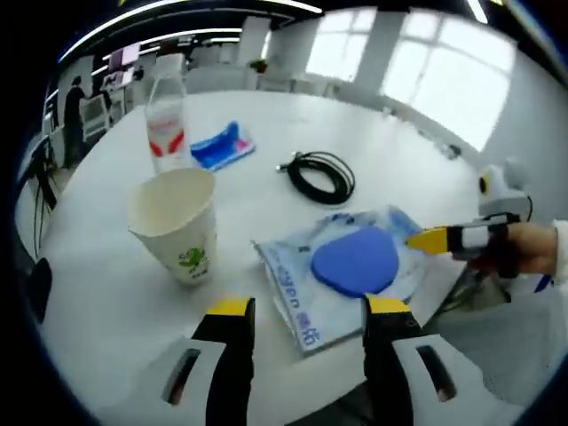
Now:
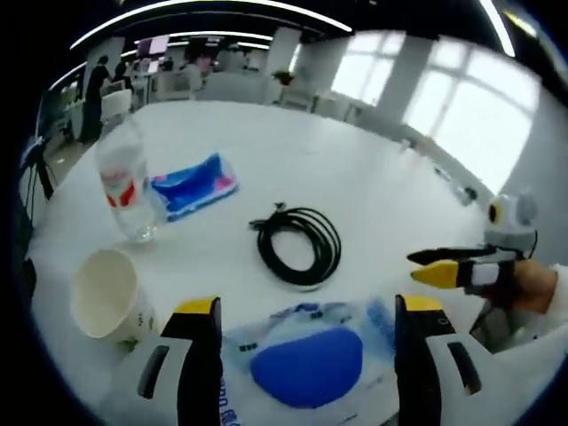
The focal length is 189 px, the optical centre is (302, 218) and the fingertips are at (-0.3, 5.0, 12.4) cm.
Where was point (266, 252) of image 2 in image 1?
[298, 181]
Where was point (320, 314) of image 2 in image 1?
[352, 220]
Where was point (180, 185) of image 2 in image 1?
[208, 148]
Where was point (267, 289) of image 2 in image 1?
[305, 208]
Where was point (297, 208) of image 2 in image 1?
[314, 152]
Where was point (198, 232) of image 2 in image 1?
[232, 181]
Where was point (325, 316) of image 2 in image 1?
[356, 221]
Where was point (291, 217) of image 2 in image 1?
[309, 159]
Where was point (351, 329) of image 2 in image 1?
[379, 228]
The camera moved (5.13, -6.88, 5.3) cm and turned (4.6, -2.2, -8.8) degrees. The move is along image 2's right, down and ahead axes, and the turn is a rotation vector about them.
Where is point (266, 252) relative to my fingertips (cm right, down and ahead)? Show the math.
In image 1: (298, 181)
Lens distortion: small
Corrected for the turn = (298, 181) rotated by (-4.6, 2.2, 8.8) degrees = (310, 197)
Parallax in y = 197 − 252 = -55 px
Pixels from centre = 197 − 218 = -21 px
Depth = (focal length × move down − pixels from centre × move ahead) / parallax = (189 × (-6.88) − (-21) × 5.3) / (-55) = (-1300.32 − (-111.3)) / (-55) = -1189.02 / (-55) = 21.6 cm
Right of the camera = (x − centre x) × depth / focal length = (266 − 302) × 21.6 / 189 = -4.1 cm
Down from the camera = (y − centre y) × depth / focal length = (252 − 218) × 21.6 / 189 = 3.9 cm
Offset = (right, down, depth) − fingertips = (-4.1, 3.9, 21.6) − (-0.3, 5.0, 12.4) = (-3.8, -1.1, 9.2) cm
Would closing now pinch that exact spot? no
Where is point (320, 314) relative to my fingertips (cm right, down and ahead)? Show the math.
In image 1: (352, 220)
Lens distortion: too large to triangulate
Depth by eye ≈ 18.0 cm
Right of the camera ≈ 1.9 cm
Down from the camera ≈ 10.1 cm
Offset = (right, down, depth) − fingertips = (1.9, 10.1, 18.0) − (-0.3, 5.0, 12.4) = (2.2, 5.1, 5.6) cm
Would closing now pinch that exact spot? no
